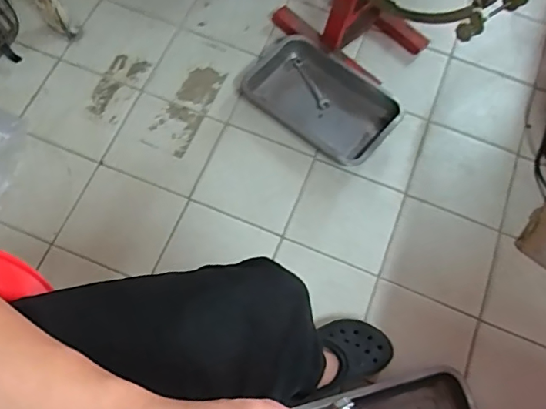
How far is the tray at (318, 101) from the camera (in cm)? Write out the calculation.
Endpoints: (258, 56), (381, 141)
True span ≈ 31.6 cm
Span in the image = √((381 − 258)² + (141 − 56)²) = 150 px
Focal length ≈ 510 px
Depth = focal length × true span / span in the image = 510 × 31.6 / 150 = 107.4 cm
